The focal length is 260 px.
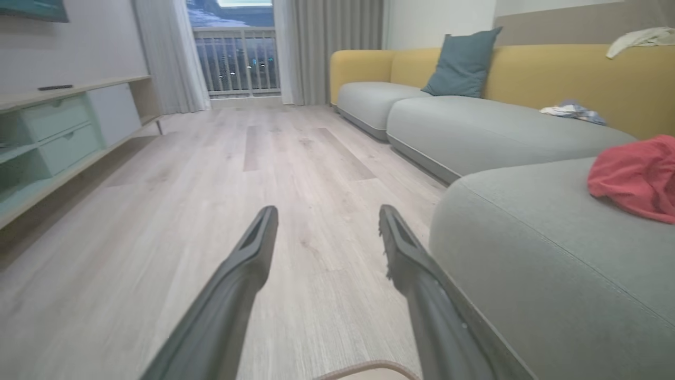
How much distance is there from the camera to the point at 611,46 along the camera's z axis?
1.053 m

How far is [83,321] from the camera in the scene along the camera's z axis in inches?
25.23

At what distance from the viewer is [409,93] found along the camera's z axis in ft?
6.104

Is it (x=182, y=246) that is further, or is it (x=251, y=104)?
(x=251, y=104)

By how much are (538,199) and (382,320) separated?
0.451 metres

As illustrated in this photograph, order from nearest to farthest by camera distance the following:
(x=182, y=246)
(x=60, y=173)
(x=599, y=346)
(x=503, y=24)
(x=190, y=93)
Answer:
(x=599, y=346) < (x=182, y=246) < (x=60, y=173) < (x=503, y=24) < (x=190, y=93)

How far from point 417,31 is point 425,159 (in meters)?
2.067

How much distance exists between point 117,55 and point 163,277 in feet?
8.339

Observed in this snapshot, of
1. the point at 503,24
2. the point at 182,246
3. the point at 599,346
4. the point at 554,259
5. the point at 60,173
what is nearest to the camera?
the point at 599,346

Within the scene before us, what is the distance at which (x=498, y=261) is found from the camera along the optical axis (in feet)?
1.544

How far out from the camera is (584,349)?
329mm

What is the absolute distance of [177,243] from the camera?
935 millimetres

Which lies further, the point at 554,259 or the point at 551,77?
the point at 551,77

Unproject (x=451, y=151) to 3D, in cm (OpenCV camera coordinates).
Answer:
(54.8, -14.1, 121.6)

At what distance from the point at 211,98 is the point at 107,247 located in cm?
302.4

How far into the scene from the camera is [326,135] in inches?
85.99

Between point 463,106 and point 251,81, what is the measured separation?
3.029 meters

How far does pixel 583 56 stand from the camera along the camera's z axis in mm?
1126

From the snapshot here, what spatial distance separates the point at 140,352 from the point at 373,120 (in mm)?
1801

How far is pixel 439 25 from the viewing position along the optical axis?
8.019 feet

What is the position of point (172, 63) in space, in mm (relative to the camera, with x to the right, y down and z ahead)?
(-1891, -1382, 2954)

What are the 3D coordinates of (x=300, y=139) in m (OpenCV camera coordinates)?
(-0.280, -0.347, 2.107)

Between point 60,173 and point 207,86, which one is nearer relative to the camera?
point 60,173
